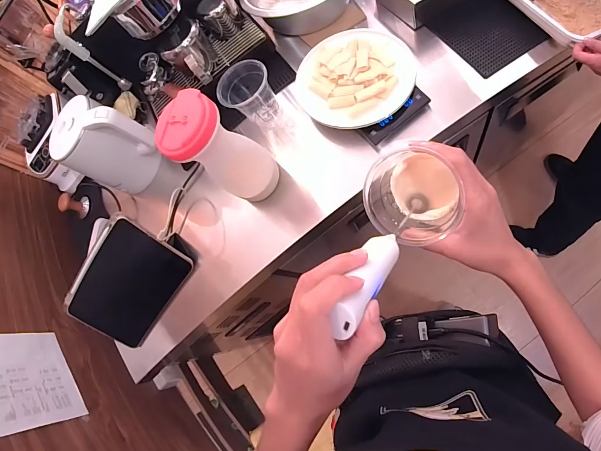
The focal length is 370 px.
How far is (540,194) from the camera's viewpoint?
117.9cm

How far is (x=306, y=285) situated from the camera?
0.771ft

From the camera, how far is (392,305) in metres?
1.294

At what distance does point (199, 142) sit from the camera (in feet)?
1.463

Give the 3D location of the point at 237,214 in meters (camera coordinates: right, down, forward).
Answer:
(-0.127, -0.023, 0.731)

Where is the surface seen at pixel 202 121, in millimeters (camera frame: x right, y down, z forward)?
(-127, -128, 441)

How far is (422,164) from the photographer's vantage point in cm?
37.9

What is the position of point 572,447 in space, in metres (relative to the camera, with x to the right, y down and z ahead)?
(0.177, 0.155, 0.168)

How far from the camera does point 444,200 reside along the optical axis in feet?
1.256

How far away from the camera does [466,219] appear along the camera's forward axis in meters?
0.310

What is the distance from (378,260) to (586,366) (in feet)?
0.796

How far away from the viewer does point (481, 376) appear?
335mm

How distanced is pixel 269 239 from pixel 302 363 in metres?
0.488

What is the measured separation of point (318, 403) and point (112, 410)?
72.6 centimetres

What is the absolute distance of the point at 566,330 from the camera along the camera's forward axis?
280 millimetres
